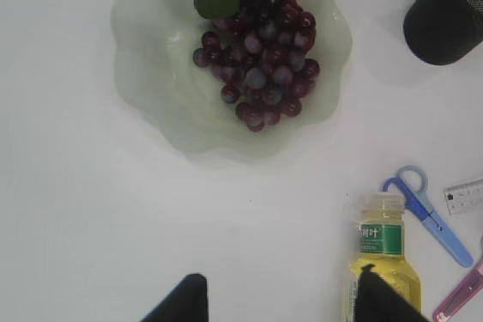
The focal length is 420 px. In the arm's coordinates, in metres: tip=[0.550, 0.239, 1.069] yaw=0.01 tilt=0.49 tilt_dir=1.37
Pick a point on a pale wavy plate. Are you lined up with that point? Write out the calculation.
Pale wavy plate: pixel (157, 32)
Going straight down, the gripper lands at: (244, 258)
Offset right in the image ~ -0.090 m
Offset up in the image ~ 0.221 m
Image right, in the arm's axes = (cos(yaw), sin(yaw)) = (cos(0.01), sin(0.01)) = (1.000, 0.010)
Image up, in the arm's axes = (-sin(yaw), cos(yaw)) = (-0.010, 1.000)
Move = offset right * image right + offset up * image up = -0.090 * (1.000, 0.010) + 0.221 * (-0.010, 1.000) = (-0.092, 0.220) m
Target = tip + move = (0.550, 0.239) + (-0.092, 0.220) = (0.458, 0.459) m
Length of the move = sqrt((-0.092)**2 + 0.220**2) = 0.238 m
Lined up (within 0.02 m)? 0.238 >= 0.02, so no
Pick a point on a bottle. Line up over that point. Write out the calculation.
Bottle: pixel (382, 225)
Going straight down, the gripper lands at: (244, 258)
Offset right in the image ~ 0.126 m
Offset up in the image ~ 0.033 m
Image right, in the arm's axes = (cos(yaw), sin(yaw)) = (cos(0.01), sin(0.01)) = (1.000, 0.010)
Image up, in the arm's axes = (-sin(yaw), cos(yaw)) = (-0.010, 1.000)
Move = offset right * image right + offset up * image up = 0.126 * (1.000, 0.010) + 0.033 * (-0.010, 1.000) = (0.126, 0.034) m
Target = tip + move = (0.550, 0.239) + (0.126, 0.034) = (0.676, 0.273) m
Length of the move = sqrt(0.126**2 + 0.034**2) = 0.131 m
Lined up to begin with (within 0.02 m)? 0.131 >= 0.02, so no
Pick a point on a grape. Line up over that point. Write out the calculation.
Grape: pixel (199, 56)
Going straight down, the gripper lands at: (244, 258)
Offset right in the image ~ -0.048 m
Offset up in the image ~ 0.199 m
Image right, in the arm's axes = (cos(yaw), sin(yaw)) = (cos(0.01), sin(0.01)) = (1.000, 0.010)
Image up, in the arm's axes = (-sin(yaw), cos(yaw)) = (-0.010, 1.000)
Move = offset right * image right + offset up * image up = -0.048 * (1.000, 0.010) + 0.199 * (-0.010, 1.000) = (-0.050, 0.199) m
Target = tip + move = (0.550, 0.239) + (-0.050, 0.199) = (0.500, 0.438) m
Length of the move = sqrt((-0.050)**2 + 0.199**2) = 0.205 m
Lined up to begin with (within 0.02 m)? 0.205 >= 0.02, so no
